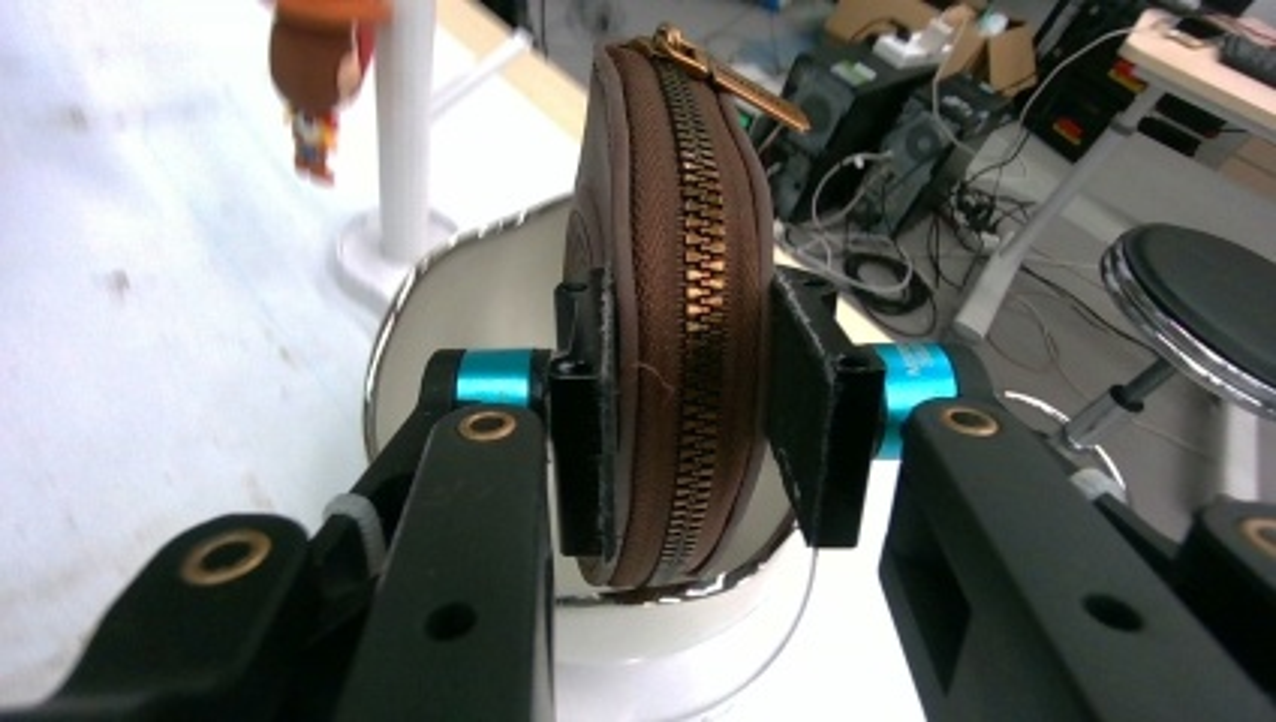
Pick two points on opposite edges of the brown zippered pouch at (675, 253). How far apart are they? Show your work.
Physical size ≈ 10.5 cm
Edges: (636, 584), (699, 52)
Size in pixels = √((699 − 636)² + (584 − 52)²) = 536 px
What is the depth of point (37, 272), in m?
0.26
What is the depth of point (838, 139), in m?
1.44
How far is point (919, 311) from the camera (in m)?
1.51
